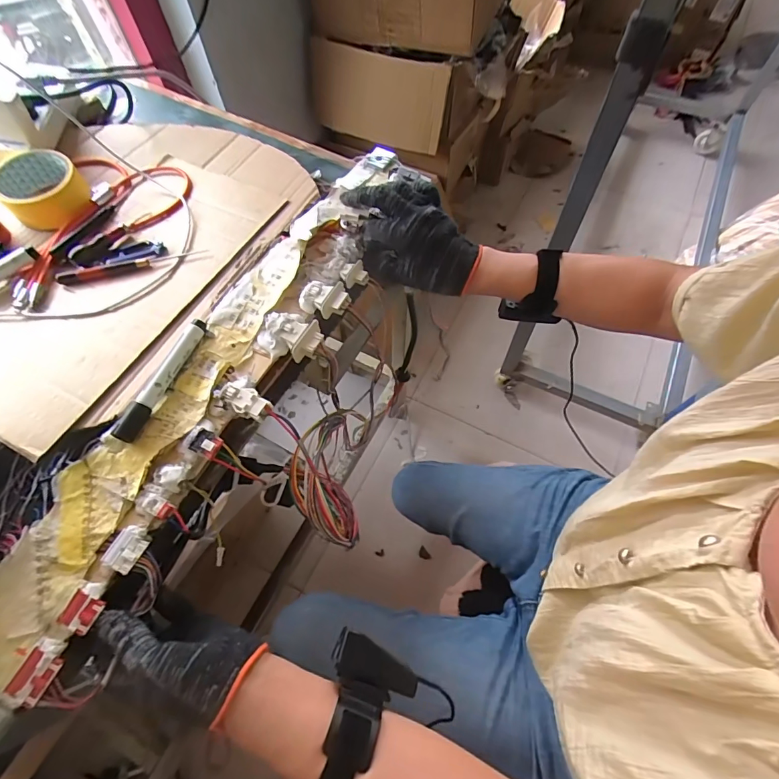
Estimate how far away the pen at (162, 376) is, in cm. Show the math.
Edges: (205, 325), (118, 440)
Physical span parallel to the image plane: about 13.6 cm
Apparent span = sqrt((205 - 118)^2 + (440 - 325)^2) = 144 px
Focal length: about 420 px
Depth = focal length * physical span / apparent span = 420 * 13.6 / 144 = 39.7 cm
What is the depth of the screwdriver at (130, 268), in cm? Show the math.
Edges: (54, 280), (205, 252)
Physical span parallel to the image plane: about 17.4 cm
Apparent span = sqrt((205 - 54)^2 + (280 - 252)^2) = 154 px
Depth = focal length * physical span / apparent span = 420 * 17.4 / 154 = 47.5 cm
